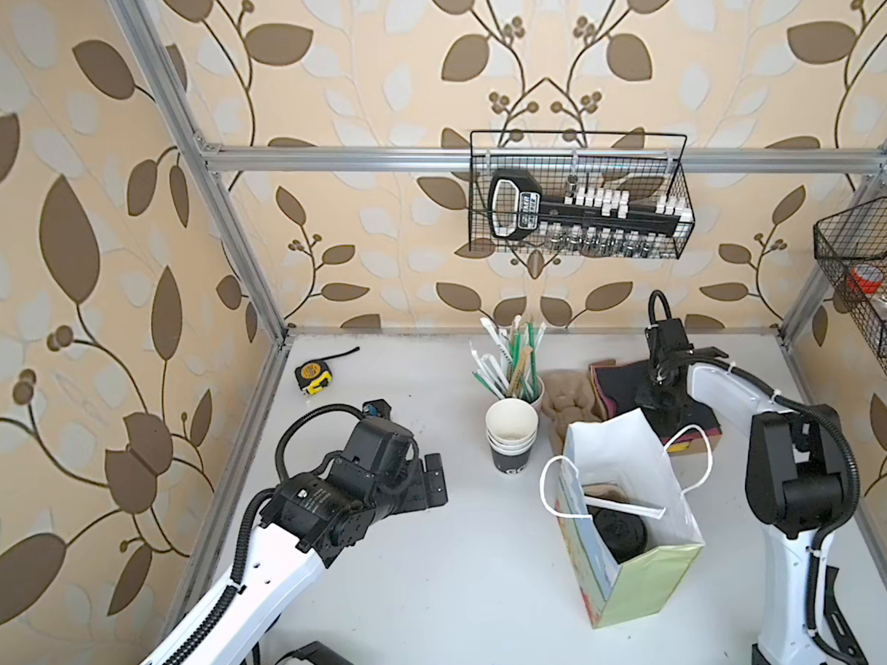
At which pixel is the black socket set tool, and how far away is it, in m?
(518, 209), 0.858 m
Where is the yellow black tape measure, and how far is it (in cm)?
(311, 376), 111.0 cm
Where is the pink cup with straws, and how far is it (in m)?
(516, 374), 0.934 m
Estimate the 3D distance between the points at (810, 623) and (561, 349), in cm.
74.1
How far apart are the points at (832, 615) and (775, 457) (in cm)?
43.2
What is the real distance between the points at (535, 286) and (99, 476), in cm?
83.4
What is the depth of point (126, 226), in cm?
78.7
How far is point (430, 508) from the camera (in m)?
0.690
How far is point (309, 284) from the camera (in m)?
1.173
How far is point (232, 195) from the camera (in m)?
1.010
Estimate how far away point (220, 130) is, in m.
0.920
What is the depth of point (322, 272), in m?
1.138
